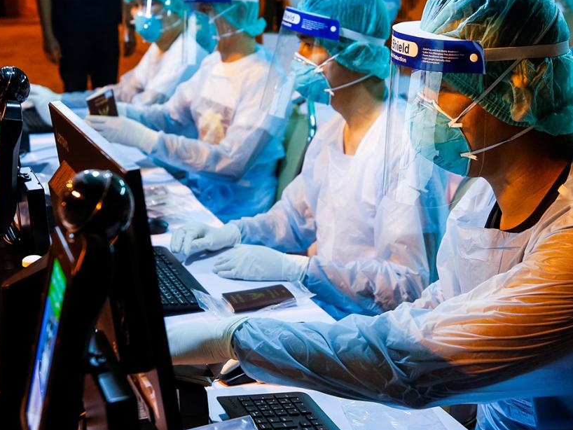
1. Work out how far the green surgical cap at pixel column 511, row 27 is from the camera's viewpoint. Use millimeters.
about 1621 millimeters
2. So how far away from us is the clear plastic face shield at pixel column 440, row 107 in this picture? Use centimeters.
about 170.9 centimeters
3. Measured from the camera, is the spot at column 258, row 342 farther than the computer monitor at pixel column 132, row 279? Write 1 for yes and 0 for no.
1
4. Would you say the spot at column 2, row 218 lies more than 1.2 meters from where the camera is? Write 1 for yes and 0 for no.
1
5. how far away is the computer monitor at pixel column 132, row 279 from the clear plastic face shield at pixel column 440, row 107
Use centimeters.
about 64.5 centimeters
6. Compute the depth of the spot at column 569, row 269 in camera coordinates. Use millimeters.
about 1529 millimeters
